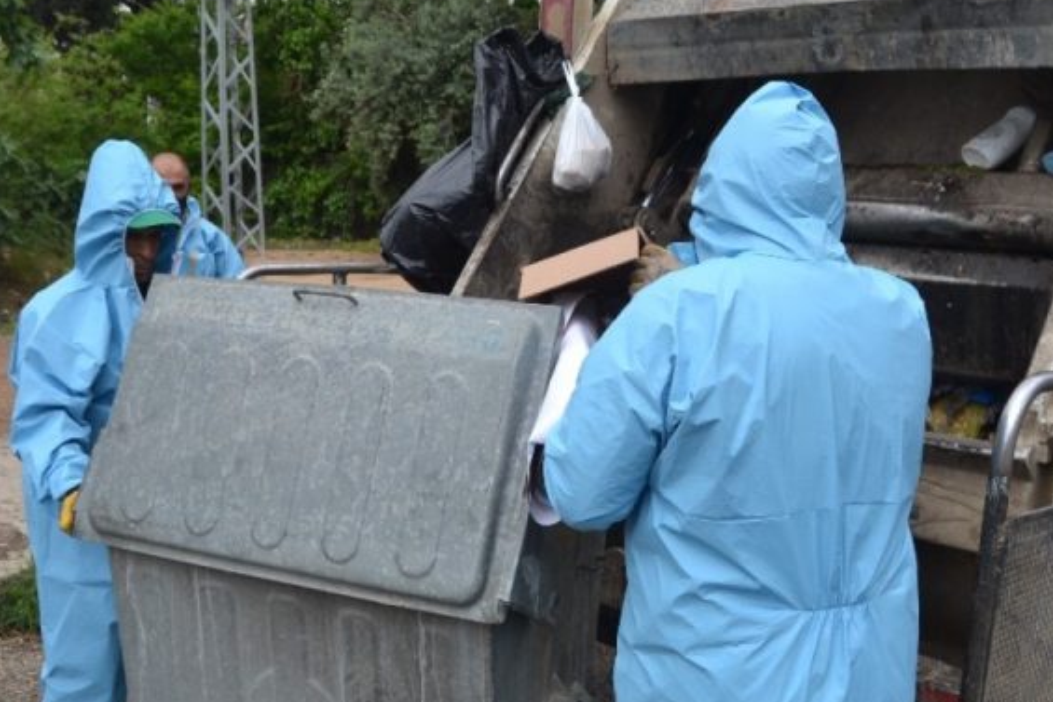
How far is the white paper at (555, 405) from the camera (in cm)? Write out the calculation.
Endpoints: (583, 295), (535, 522)
Actual size ≈ 36.0 cm
Size in the image = √((583 - 535)² + (522 - 295)²) = 232 px
Focal length ≈ 1360 px
Distance = focal length × actual size / size in the image = 1360 × 36.0 / 232 = 211.0 cm
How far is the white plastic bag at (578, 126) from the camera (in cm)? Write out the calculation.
Endpoints: (569, 61), (557, 188)
Actual size ≈ 33.9 cm
Size in the image = √((569 - 557)² + (188 - 61)²) = 128 px
Distance = focal length × actual size / size in the image = 1360 × 33.9 / 128 = 360.2 cm
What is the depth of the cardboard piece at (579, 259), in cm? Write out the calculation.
Endpoints: (518, 286), (642, 242)
Actual size ≈ 24.4 cm
Size in the image = √((642 - 518)² + (286 - 242)²) = 132 px
Distance = focal length × actual size / size in the image = 1360 × 24.4 / 132 = 251.4 cm
